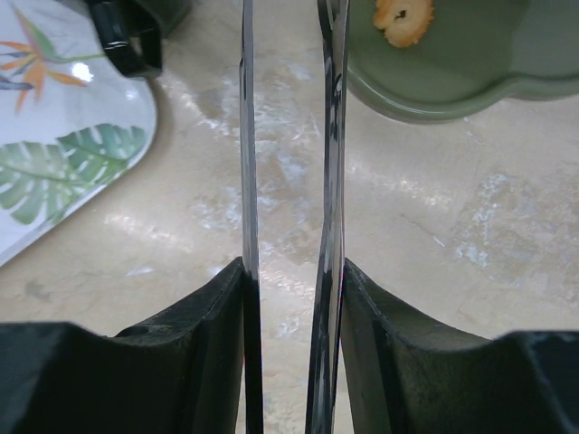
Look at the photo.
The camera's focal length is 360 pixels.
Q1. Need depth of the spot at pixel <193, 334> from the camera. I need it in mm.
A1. 70 mm

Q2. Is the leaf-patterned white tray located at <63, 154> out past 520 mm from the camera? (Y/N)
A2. N

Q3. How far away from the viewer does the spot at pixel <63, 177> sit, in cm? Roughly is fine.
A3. 28 cm

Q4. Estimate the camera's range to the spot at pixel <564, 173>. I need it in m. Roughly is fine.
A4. 0.28 m

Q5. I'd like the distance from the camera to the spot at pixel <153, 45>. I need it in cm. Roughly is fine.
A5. 20 cm

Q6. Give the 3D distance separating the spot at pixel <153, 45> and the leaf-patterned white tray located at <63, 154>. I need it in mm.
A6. 131 mm

